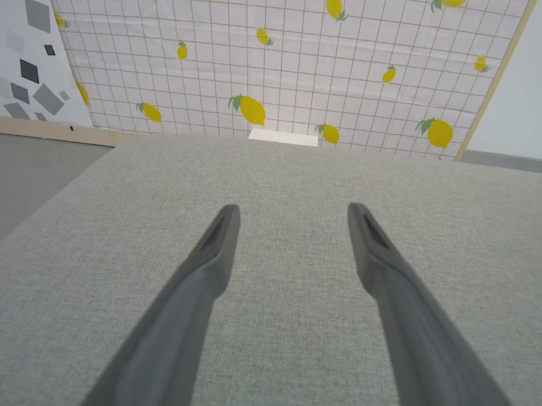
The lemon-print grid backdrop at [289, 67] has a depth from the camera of 78 cm.
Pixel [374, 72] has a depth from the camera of 75 cm.
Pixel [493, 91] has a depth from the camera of 74 cm.
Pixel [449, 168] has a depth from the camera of 36 cm.
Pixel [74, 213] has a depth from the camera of 27 cm.
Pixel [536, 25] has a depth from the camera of 76 cm.
